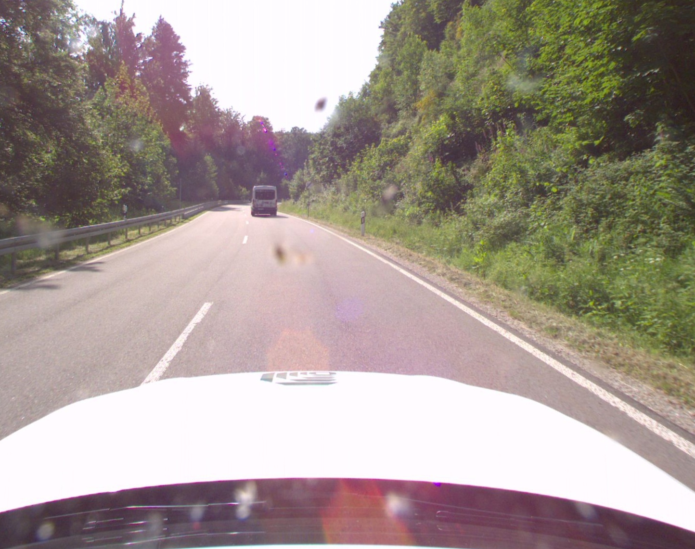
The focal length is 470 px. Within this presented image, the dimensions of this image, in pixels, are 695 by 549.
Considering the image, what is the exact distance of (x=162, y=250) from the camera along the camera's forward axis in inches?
534

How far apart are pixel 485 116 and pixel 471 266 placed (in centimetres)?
1310

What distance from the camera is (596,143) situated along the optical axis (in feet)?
41.7

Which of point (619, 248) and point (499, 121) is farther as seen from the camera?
point (499, 121)

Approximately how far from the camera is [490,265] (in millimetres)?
10917

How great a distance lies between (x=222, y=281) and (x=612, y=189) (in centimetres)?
783

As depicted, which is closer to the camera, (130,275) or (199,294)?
(199,294)

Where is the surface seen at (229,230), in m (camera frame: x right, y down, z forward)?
(-5.70, -2.06, 21.81)

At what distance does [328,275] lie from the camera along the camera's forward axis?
30.1ft

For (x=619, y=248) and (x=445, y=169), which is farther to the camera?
(x=445, y=169)

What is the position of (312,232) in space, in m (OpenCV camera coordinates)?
(-1.60, -1.80, 20.08)

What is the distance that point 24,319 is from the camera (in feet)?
19.1

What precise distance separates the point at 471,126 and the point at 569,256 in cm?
1610

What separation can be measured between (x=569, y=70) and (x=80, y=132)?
813 inches

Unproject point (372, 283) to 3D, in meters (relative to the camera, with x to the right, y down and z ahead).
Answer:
(0.38, 0.12, 8.45)

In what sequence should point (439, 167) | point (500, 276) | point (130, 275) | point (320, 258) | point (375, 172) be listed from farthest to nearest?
point (375, 172)
point (439, 167)
point (320, 258)
point (500, 276)
point (130, 275)

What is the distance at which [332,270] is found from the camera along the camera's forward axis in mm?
9903

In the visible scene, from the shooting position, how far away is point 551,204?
12.3 m

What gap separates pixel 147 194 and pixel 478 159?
2523 cm

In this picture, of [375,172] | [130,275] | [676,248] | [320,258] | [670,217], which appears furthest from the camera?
[375,172]

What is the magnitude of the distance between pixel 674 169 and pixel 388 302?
5.99 meters

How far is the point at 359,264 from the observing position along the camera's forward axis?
10.6 m

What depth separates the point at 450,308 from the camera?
6566 millimetres
